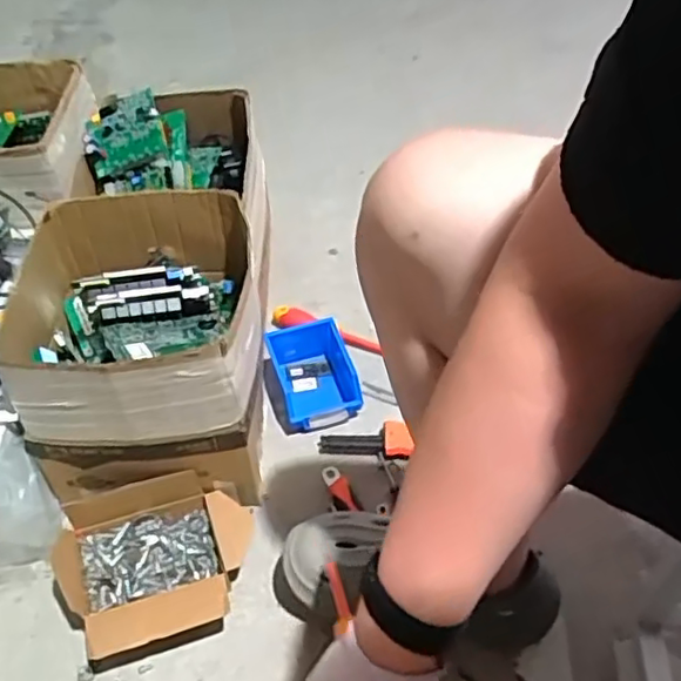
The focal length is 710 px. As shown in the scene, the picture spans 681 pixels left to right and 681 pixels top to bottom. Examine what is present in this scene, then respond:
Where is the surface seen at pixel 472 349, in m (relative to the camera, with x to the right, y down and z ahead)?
(0.072, 0.005, 0.396)

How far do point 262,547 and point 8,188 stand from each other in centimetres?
55.9

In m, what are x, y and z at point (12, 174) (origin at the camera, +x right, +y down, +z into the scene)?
(-0.416, -0.210, 0.901)

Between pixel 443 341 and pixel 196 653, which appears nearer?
pixel 443 341

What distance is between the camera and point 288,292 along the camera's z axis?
1.16 m

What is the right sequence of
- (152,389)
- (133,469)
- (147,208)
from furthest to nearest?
(147,208), (133,469), (152,389)

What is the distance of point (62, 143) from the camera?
0.96 meters

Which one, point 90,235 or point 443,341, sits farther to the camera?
point 90,235

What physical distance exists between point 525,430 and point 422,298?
0.13 metres

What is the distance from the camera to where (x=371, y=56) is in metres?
1.71

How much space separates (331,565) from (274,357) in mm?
383

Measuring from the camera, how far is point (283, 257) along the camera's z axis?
3.986 ft

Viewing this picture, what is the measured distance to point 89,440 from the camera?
2.526 feet

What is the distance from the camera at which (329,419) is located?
984mm

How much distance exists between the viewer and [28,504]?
80.7cm

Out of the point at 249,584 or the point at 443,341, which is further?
the point at 249,584

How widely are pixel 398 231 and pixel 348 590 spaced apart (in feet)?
1.35

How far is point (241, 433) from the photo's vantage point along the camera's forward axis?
79.5cm

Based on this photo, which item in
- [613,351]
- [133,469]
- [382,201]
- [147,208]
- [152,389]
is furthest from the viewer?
[147,208]

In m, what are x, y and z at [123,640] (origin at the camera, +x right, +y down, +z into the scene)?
(-0.228, 0.315, 0.730)

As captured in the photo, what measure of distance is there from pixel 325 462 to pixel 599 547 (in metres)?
0.34

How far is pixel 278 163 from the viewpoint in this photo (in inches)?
56.11

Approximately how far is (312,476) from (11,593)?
0.39 m
